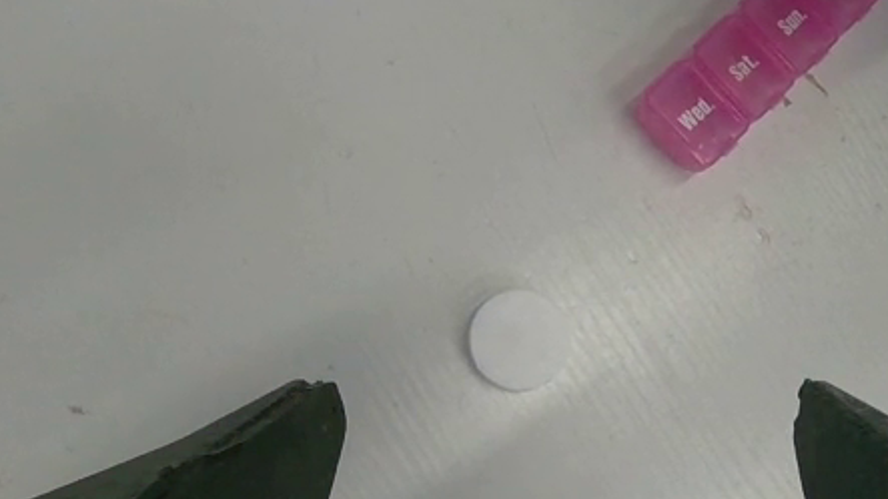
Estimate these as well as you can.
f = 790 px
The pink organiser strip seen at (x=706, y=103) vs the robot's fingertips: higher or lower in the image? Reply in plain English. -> The pink organiser strip seen at (x=706, y=103) is higher in the image.
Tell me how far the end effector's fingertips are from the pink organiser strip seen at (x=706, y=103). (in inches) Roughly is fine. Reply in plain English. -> The straight-line distance between the gripper tips and the pink organiser strip seen at (x=706, y=103) is 8 inches.
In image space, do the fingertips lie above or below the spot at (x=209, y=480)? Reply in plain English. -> The fingertips appear above the spot at (x=209, y=480) in the image.
